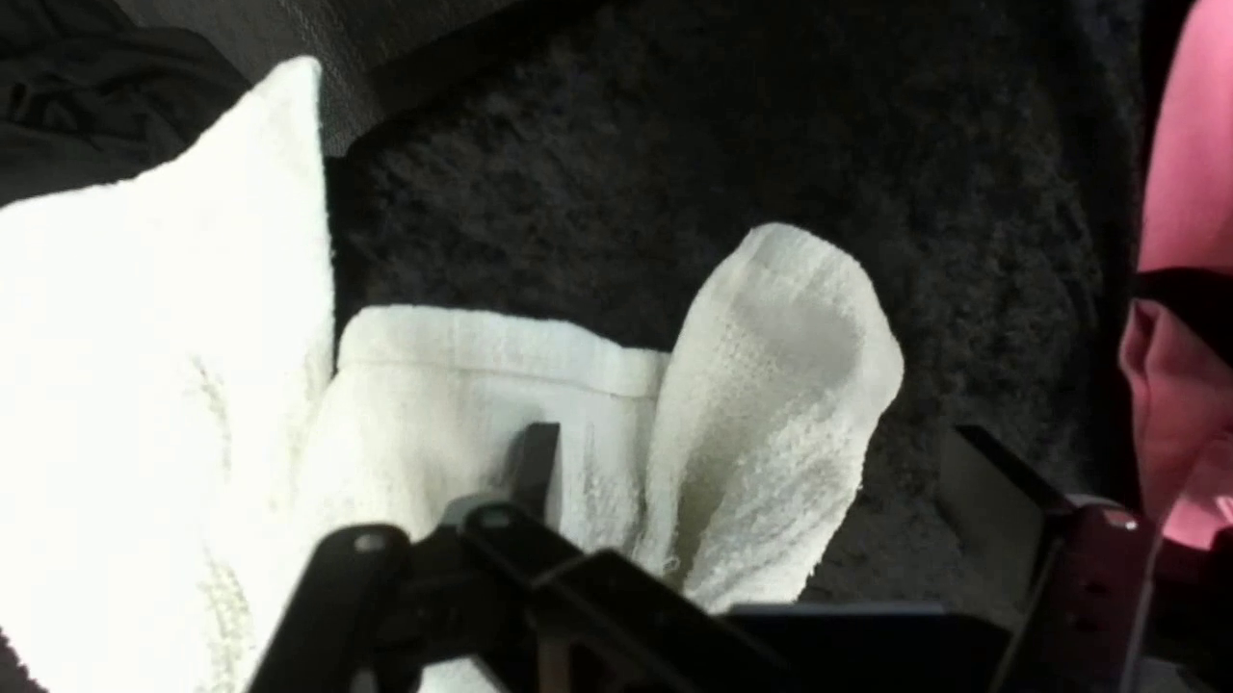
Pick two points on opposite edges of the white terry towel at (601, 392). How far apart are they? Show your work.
Physical size ≈ 13.2 cm
Edges: (340, 348), (869, 438)
Apparent size = √((869 − 340)² + (438 − 348)²) = 537 px
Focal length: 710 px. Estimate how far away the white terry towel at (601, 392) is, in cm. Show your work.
Distance from the camera = focal length × physical size ÷ apparent size = 710 × 13.2 ÷ 537 = 17.5 cm
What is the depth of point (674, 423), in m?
0.17
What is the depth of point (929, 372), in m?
0.21
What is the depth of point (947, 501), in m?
0.16
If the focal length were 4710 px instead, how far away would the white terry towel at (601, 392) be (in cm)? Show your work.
Distance from the camera = focal length × physical size ÷ apparent size = 4710 × 13.2 ÷ 537 = 115.8 cm
